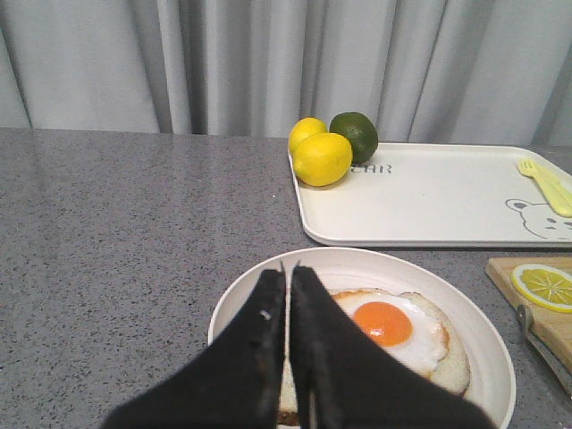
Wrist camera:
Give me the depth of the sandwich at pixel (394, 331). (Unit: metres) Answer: 0.304
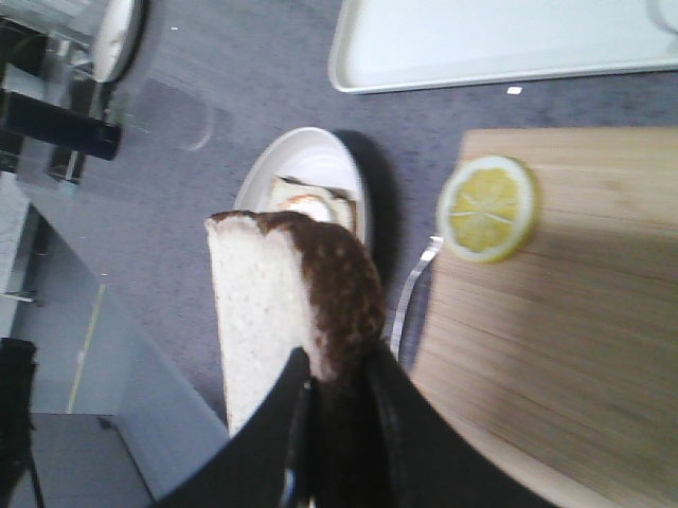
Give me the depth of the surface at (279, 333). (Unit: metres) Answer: 0.123
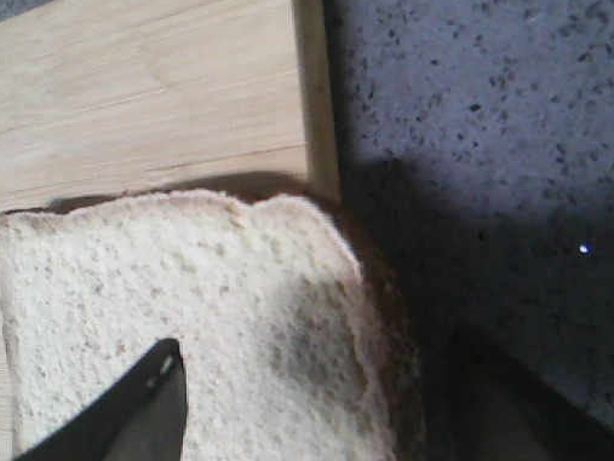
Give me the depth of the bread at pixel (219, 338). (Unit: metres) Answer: 0.154
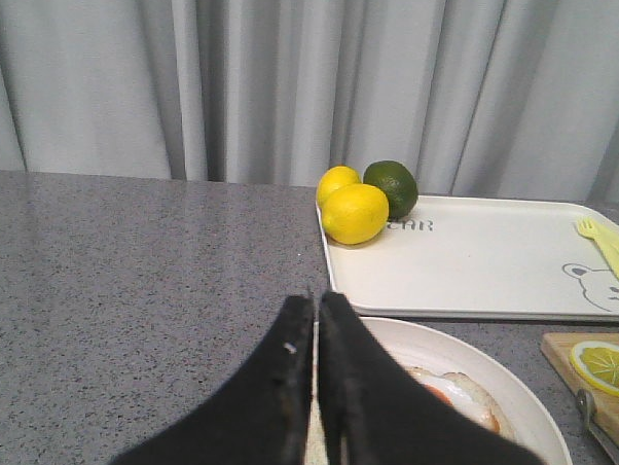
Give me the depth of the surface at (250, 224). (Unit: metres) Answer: 0.593
